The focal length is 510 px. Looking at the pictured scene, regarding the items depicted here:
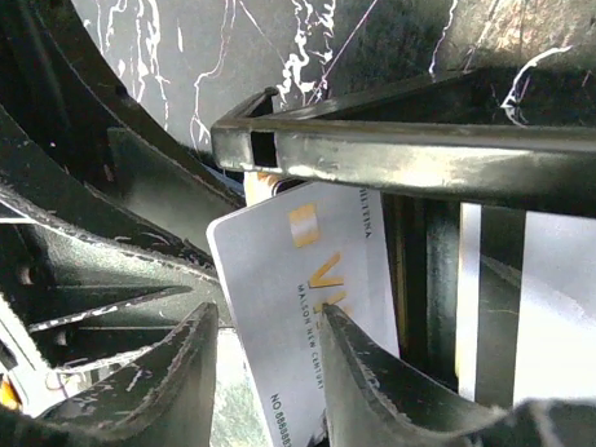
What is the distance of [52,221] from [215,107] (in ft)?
0.394

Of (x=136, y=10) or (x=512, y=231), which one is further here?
(x=136, y=10)

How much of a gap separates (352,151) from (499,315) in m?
0.100

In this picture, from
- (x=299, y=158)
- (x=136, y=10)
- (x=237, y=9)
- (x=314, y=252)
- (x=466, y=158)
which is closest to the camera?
(x=466, y=158)

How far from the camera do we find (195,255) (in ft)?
0.488

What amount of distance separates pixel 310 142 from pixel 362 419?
4.6 centimetres

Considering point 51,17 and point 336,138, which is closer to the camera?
point 336,138

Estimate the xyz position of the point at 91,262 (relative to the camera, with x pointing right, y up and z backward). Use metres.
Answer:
(-0.060, -0.011, -0.145)

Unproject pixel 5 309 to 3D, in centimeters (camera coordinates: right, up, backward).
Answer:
(-8.2, -2.4, -13.6)

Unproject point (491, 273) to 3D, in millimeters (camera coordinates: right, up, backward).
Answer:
(58, -15, -154)

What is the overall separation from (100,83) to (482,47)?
114 mm

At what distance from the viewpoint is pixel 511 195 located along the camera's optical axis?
66 mm

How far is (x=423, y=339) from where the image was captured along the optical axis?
18.5cm

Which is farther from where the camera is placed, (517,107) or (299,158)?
(517,107)

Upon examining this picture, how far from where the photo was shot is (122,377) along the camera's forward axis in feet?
0.287

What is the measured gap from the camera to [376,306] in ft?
0.523

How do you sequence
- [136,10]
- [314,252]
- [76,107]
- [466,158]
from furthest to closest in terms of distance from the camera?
1. [136,10]
2. [76,107]
3. [314,252]
4. [466,158]

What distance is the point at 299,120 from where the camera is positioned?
0.094 m

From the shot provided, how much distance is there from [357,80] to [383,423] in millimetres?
131

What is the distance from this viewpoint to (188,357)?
0.098 metres

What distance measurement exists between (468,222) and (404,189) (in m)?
0.084

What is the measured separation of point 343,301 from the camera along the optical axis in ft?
0.490

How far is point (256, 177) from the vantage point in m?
0.121
